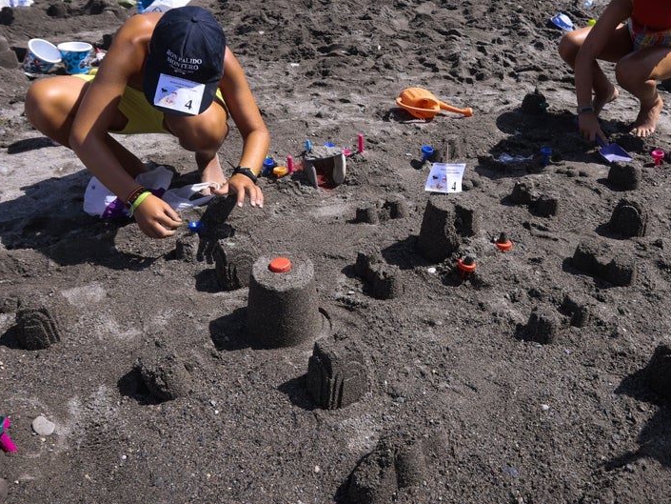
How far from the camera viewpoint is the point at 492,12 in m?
7.63

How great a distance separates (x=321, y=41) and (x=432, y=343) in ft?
17.5

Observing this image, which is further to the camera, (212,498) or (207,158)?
(207,158)

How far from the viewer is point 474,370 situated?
2487 millimetres

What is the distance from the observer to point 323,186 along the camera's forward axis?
401 centimetres

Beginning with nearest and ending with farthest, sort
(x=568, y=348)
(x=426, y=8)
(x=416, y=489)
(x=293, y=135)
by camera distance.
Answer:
(x=416, y=489) < (x=568, y=348) < (x=293, y=135) < (x=426, y=8)

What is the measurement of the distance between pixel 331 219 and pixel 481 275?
1.05 metres

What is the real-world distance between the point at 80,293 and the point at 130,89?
116 centimetres

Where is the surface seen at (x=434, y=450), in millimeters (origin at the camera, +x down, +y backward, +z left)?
(706, -2149, -362)

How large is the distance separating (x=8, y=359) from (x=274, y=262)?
1174 mm

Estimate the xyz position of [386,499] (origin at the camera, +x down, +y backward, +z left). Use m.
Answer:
(0.81, -2.00, -0.18)

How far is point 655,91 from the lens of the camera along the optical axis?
167 inches

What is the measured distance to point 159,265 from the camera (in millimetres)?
3290

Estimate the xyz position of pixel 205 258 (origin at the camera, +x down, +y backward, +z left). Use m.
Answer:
(0.03, -3.28, 0.68)

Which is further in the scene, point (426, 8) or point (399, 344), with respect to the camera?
point (426, 8)

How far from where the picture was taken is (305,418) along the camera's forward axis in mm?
2341

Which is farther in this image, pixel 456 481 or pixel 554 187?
pixel 554 187

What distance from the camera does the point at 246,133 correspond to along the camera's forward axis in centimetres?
344

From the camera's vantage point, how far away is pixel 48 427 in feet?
7.83

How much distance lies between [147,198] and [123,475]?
4.22 ft

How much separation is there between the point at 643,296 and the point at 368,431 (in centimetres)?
156

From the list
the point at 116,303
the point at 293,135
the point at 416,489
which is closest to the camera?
the point at 416,489

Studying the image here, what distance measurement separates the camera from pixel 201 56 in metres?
2.85
